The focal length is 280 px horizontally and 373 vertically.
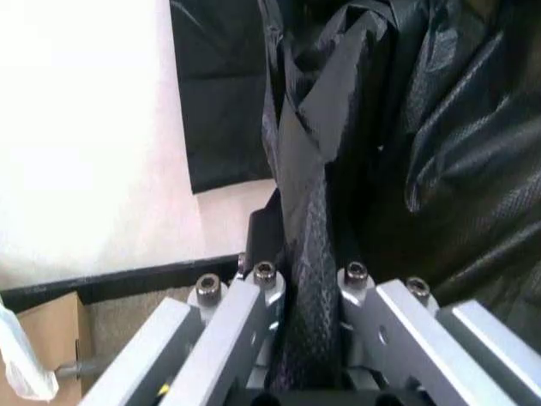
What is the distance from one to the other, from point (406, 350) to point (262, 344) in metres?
0.04

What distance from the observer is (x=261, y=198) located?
1.589 ft

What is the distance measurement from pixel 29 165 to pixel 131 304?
0.796 ft

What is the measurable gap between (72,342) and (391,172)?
0.48 metres

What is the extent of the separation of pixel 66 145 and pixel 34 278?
0.21 m

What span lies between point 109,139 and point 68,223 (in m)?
0.13

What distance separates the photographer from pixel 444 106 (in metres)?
0.13

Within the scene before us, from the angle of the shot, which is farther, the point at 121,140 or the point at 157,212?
the point at 157,212

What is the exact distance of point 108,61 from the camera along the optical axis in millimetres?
316

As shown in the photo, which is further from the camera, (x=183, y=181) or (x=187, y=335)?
(x=183, y=181)

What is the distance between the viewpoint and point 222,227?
0.50m

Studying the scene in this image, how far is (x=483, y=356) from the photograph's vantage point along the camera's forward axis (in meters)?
0.06

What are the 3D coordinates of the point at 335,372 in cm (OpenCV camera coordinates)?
(1.9, 3.7, 8.1)

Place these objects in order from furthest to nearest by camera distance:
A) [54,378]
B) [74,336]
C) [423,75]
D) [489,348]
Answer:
[74,336], [54,378], [423,75], [489,348]

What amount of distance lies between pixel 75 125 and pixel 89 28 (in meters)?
0.10

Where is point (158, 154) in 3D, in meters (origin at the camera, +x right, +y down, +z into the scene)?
(-0.159, -0.052, 0.394)

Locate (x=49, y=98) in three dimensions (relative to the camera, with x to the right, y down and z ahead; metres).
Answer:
(-0.257, -0.091, 0.320)

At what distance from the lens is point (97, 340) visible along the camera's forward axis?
470 mm

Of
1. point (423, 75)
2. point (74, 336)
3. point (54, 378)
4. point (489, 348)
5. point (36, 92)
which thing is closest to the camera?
point (489, 348)

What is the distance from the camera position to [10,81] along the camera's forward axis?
30.1cm

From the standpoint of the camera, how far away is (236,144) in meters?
0.37

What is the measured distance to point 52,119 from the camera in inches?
13.08

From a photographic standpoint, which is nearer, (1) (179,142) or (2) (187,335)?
(2) (187,335)
